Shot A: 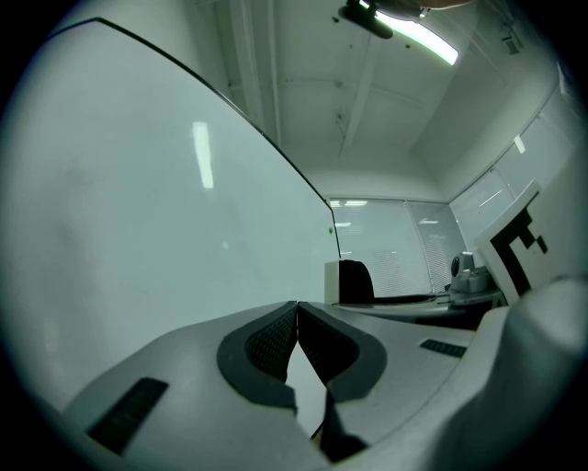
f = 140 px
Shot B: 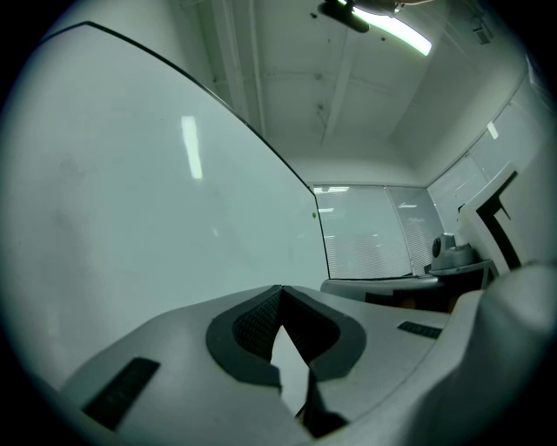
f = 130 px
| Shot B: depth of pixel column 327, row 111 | 1611 millimetres. |
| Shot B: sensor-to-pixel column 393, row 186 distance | 1686 millimetres. |
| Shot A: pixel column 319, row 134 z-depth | 1923 millimetres. |
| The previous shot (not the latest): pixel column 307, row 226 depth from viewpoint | 447 millimetres. |
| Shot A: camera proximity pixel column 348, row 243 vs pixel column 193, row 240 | Pixel column 193, row 240. |
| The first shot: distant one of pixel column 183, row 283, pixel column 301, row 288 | Pixel column 301, row 288. |
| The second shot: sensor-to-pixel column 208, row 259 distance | 170 millimetres. |
